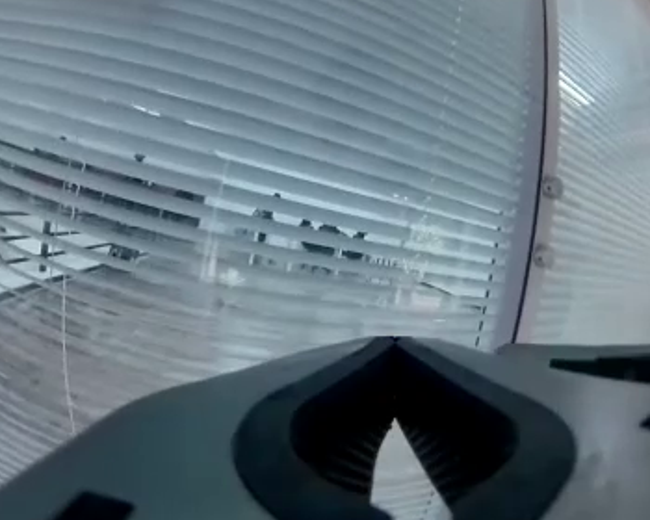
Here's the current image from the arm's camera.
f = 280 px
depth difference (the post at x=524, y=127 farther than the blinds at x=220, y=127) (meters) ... 0.05
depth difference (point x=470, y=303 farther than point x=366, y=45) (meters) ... 0.08
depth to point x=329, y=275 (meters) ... 0.30
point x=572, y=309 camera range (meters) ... 0.39
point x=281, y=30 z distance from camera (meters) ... 0.25
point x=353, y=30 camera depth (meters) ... 0.26
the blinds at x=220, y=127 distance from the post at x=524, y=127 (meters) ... 0.41
